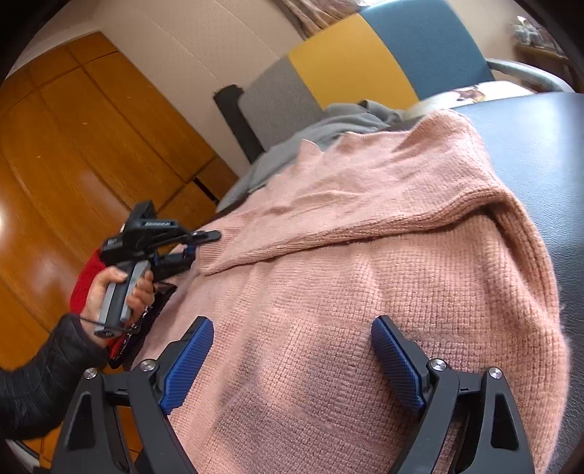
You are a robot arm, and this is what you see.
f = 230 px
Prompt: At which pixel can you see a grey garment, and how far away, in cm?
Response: column 284, row 153, 78cm

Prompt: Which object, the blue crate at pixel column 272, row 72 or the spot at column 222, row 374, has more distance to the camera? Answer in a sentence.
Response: No blue crate in view, so I can't say.

